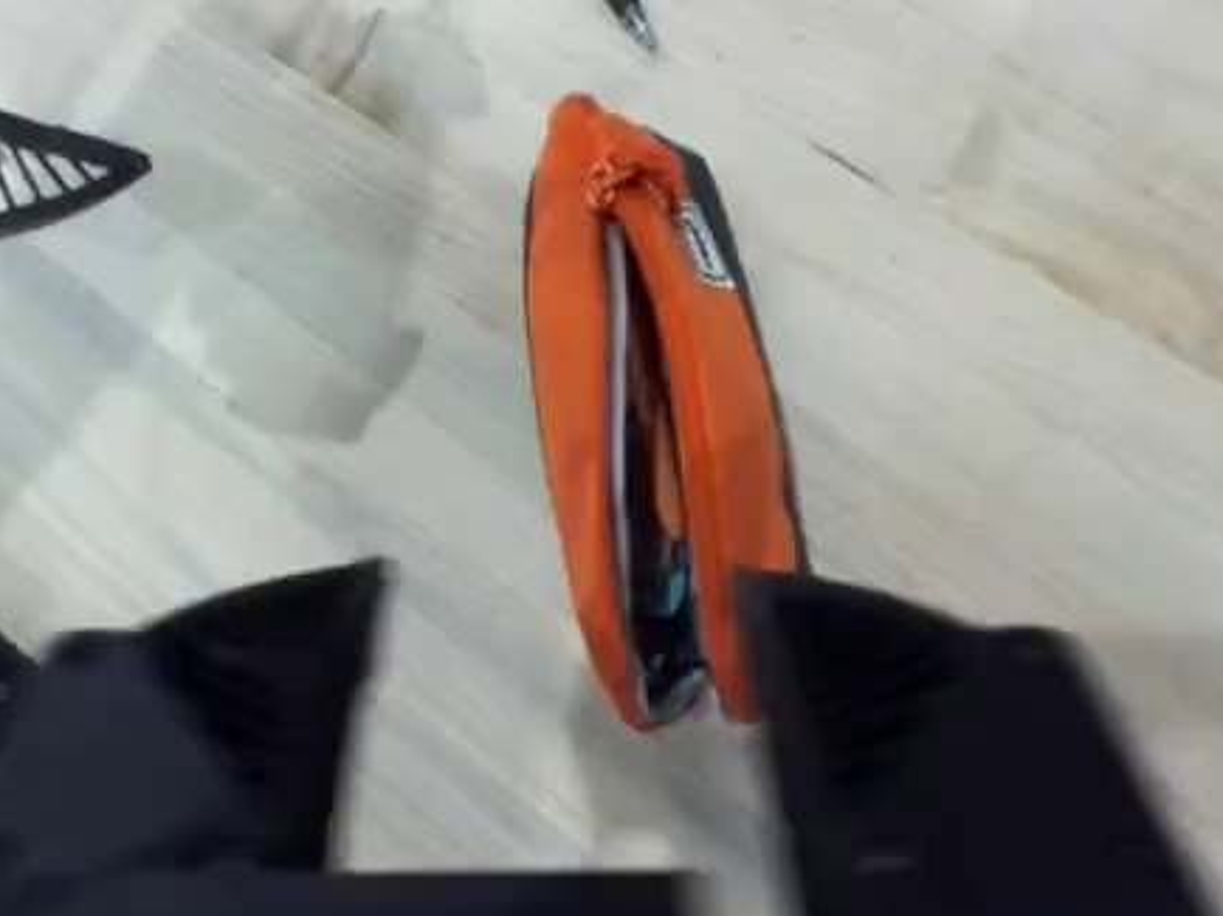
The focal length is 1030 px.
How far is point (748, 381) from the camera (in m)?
0.35
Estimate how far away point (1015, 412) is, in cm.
38.9
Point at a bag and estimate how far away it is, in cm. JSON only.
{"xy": [657, 412], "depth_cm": 34.5}
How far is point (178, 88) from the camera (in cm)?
48.2
